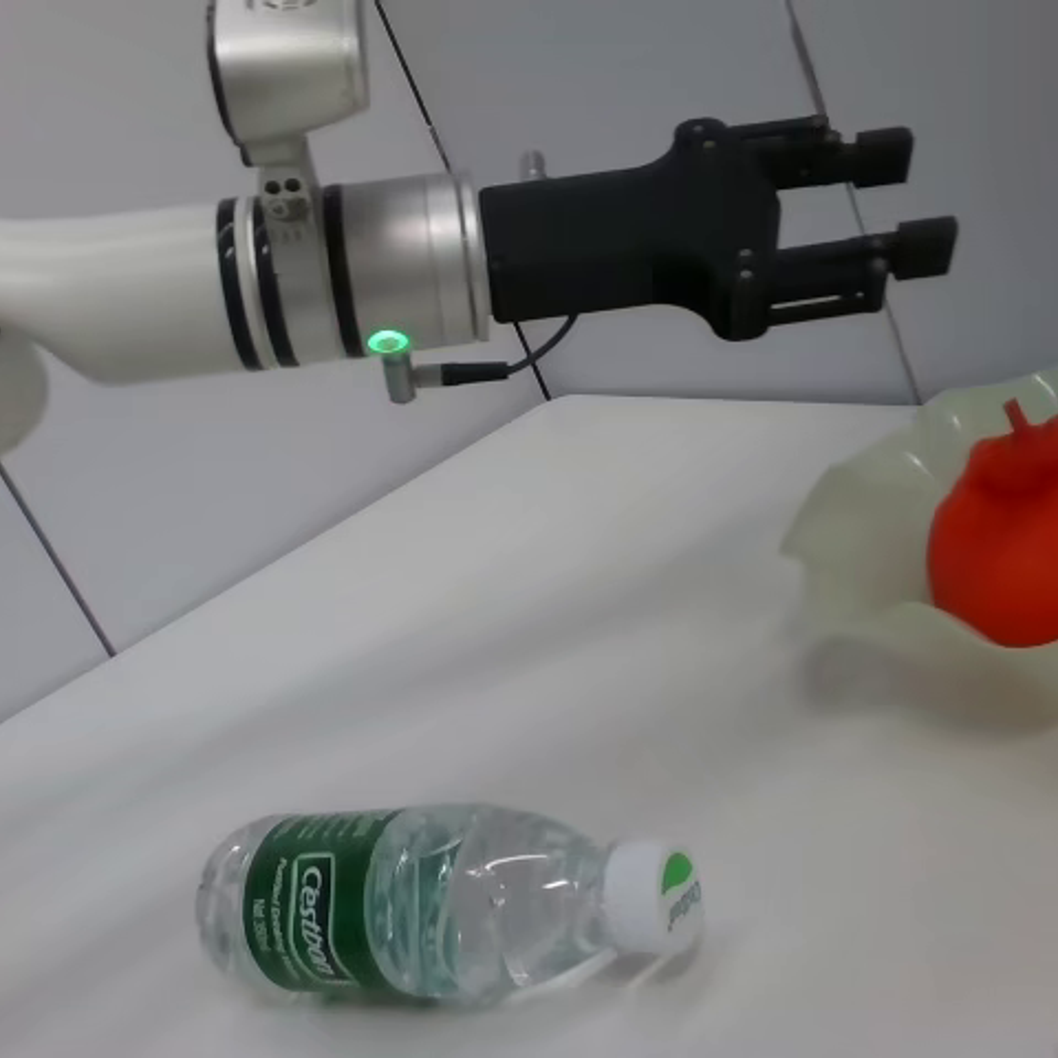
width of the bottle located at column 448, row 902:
59 millimetres.
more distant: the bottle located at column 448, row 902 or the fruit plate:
The fruit plate.
